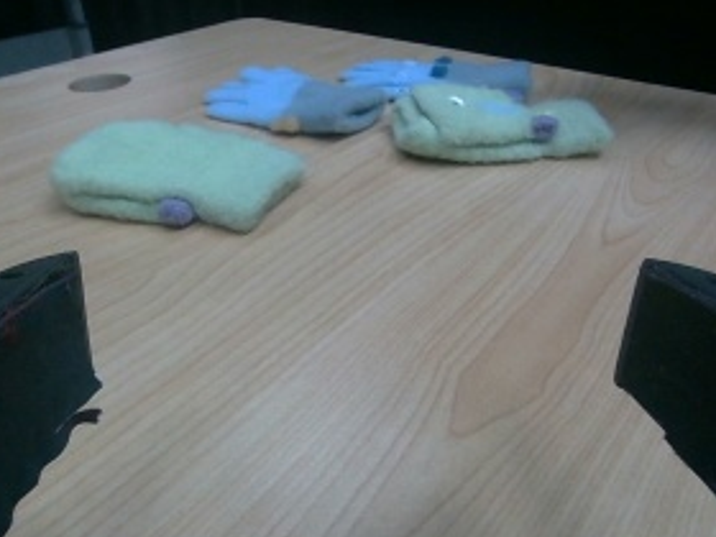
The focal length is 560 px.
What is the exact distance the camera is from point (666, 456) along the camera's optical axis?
0.16 meters

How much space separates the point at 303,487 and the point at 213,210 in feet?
0.45

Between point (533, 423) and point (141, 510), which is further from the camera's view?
point (533, 423)

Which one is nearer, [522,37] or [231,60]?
[231,60]

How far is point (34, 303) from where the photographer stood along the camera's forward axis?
70mm

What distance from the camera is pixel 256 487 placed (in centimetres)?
14.3

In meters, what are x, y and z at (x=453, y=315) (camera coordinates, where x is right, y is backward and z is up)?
(0.034, -0.204, -0.017)

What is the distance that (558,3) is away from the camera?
517 mm

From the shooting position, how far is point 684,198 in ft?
0.93

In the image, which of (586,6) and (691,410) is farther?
(586,6)

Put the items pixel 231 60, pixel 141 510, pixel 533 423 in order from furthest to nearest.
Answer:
1. pixel 231 60
2. pixel 533 423
3. pixel 141 510

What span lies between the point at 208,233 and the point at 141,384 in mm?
92

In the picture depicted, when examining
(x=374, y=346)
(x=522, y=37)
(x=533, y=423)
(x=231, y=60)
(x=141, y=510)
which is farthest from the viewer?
(x=522, y=37)

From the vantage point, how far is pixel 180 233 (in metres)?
0.24

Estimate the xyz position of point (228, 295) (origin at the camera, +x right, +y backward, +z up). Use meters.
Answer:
(-0.050, -0.208, -0.010)

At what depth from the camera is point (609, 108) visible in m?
0.38

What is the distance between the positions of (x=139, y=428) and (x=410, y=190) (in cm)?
17.7

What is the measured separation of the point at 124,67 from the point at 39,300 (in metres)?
0.46

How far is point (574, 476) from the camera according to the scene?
0.498 feet

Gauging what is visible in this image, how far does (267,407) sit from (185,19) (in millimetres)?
1754

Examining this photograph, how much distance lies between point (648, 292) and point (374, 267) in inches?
5.60

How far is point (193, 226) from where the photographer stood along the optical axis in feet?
0.81

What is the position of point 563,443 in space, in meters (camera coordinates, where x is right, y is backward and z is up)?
(0.056, -0.161, -0.049)
